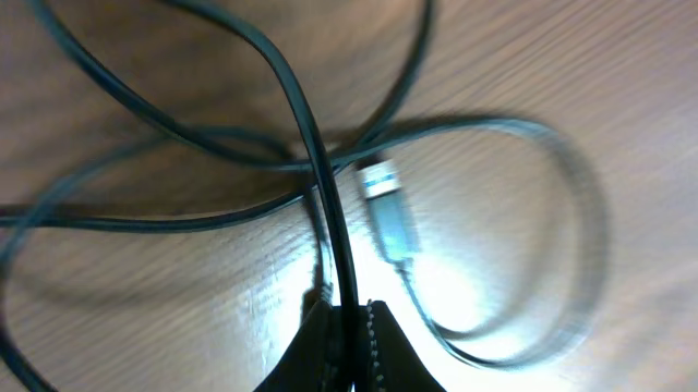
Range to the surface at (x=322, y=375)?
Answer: About 7 centimeters.
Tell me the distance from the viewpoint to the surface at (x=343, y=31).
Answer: About 13 centimeters.
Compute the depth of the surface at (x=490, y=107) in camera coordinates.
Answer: About 14 centimeters.
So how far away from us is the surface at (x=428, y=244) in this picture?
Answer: About 15 centimeters.
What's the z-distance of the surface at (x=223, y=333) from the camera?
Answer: About 14 centimeters.
